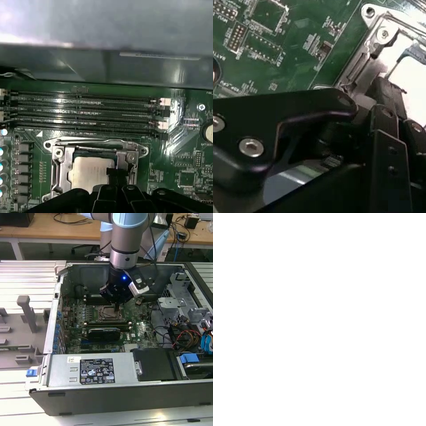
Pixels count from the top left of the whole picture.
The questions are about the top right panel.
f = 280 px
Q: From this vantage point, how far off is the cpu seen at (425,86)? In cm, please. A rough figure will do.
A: I'd say 16 cm.
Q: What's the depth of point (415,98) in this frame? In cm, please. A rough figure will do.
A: I'd estimate 16 cm.
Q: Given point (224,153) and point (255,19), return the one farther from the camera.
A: My answer is point (255,19).
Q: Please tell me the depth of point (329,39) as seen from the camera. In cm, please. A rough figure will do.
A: Its depth is about 16 cm.
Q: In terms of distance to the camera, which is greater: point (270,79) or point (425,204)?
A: Point (270,79), I'd say.
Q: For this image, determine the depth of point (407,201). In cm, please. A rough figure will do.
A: Depth: 7 cm.
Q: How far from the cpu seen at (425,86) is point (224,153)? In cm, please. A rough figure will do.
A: About 12 cm, straight-line.
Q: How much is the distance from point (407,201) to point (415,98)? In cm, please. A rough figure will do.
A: Roughly 10 cm.
